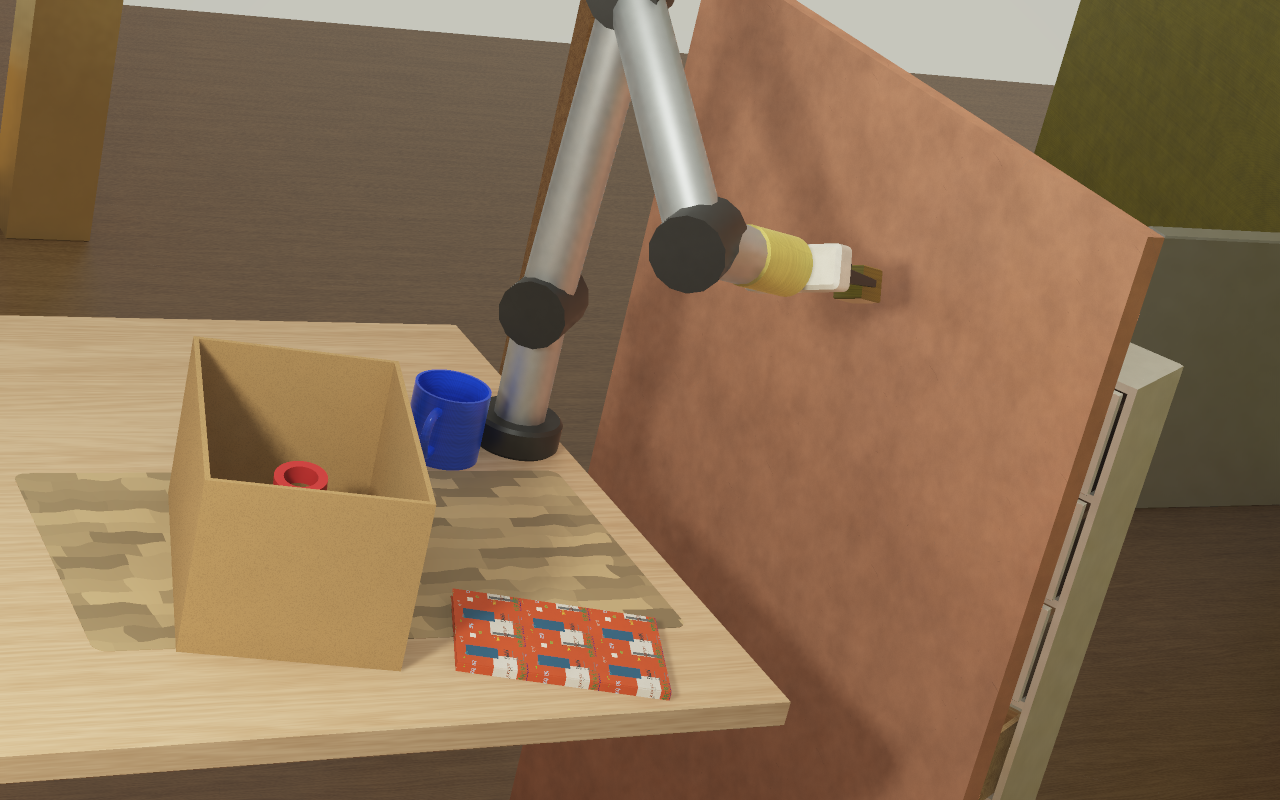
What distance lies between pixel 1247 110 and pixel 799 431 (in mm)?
3623

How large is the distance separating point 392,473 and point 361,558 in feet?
0.659

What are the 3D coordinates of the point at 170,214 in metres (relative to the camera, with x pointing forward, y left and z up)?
(5.310, 1.051, 0.415)

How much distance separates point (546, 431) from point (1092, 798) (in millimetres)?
1652

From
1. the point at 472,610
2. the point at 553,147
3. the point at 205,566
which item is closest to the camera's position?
the point at 205,566

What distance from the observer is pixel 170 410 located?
2.503 metres

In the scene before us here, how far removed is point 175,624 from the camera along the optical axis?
2103 mm

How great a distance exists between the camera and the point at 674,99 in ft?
7.562

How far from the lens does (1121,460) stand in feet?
10.632

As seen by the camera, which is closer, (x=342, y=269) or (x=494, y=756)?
(x=494, y=756)

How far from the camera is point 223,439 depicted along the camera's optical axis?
2.317 meters

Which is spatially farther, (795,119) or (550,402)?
(550,402)

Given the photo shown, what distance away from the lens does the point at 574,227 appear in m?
2.491

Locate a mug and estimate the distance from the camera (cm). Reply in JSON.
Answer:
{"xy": [450, 417], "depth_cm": 249.3}

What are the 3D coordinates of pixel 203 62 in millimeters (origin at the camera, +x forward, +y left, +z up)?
(6378, 1174, 908)

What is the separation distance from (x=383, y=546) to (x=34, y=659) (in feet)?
1.015

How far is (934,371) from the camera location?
2.439 metres

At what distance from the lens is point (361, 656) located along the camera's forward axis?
2.110 meters
